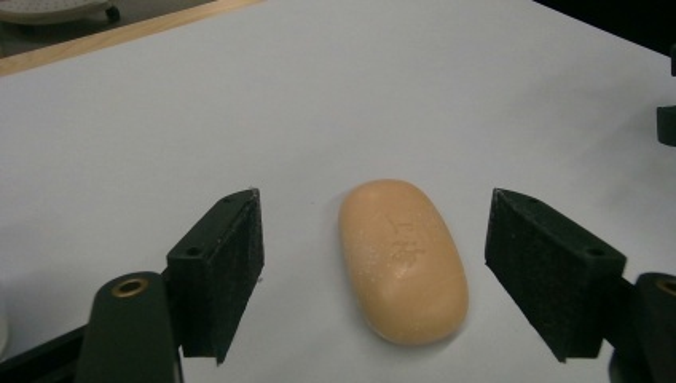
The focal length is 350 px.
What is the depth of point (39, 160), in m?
0.234
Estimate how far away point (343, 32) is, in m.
0.341
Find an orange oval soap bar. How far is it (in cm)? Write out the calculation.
Pixel: (402, 259)
Edges: (375, 180), (429, 342)
Span in pixels = √((429 - 375)² + (342 - 180)²) = 171 px
True span ≈ 8.7 cm
Depth = focal length · true span / span in pixels = 350 · 8.7 / 171 = 17.8 cm
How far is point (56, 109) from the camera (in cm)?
26.6
